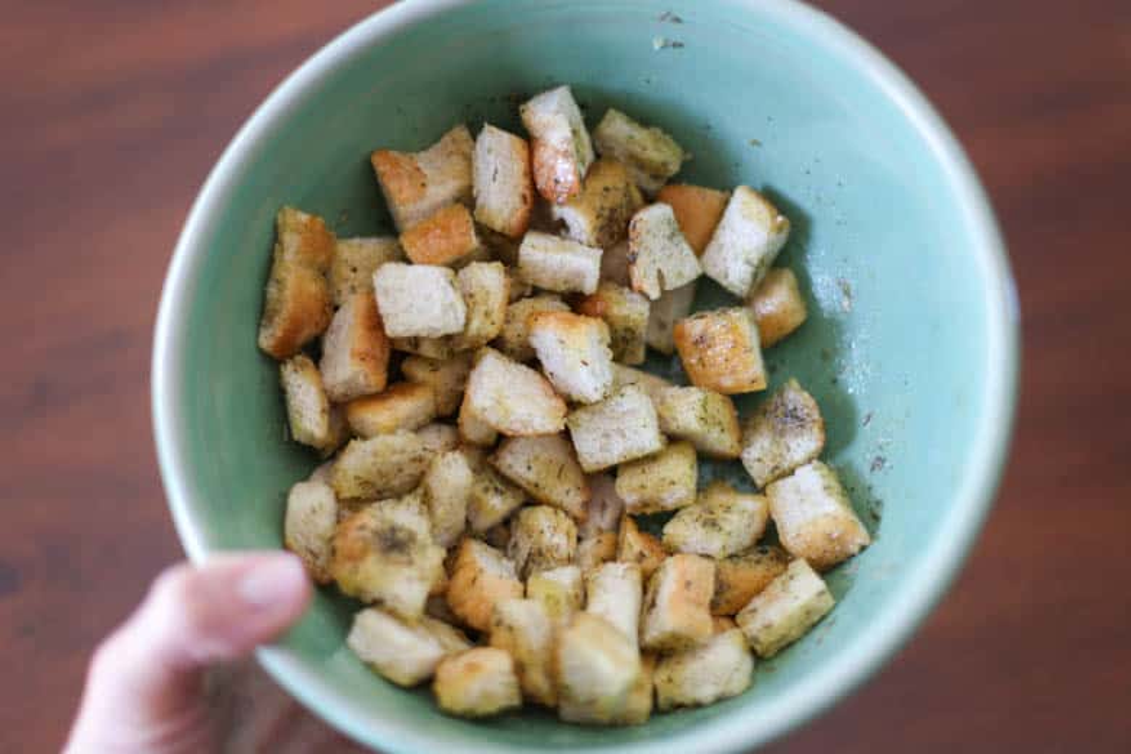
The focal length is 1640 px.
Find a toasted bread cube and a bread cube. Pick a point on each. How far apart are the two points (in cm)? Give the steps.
Toasted bread cube: pixel (296, 284), depth ≈ 32.2 cm
Bread cube: pixel (557, 144), depth ≈ 33.5 cm
Offset in the image plane ≈ 5.9 cm
Depth offset = 33.5 - 32.2 = 1.3 cm
Distance = sqrt(offset in the image plane^2 + depth offset^2) = sqrt(5.9^2 + 1.3^2) = 6.0 cm
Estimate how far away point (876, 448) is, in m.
0.332
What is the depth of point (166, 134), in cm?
41.9
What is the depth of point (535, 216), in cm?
35.2
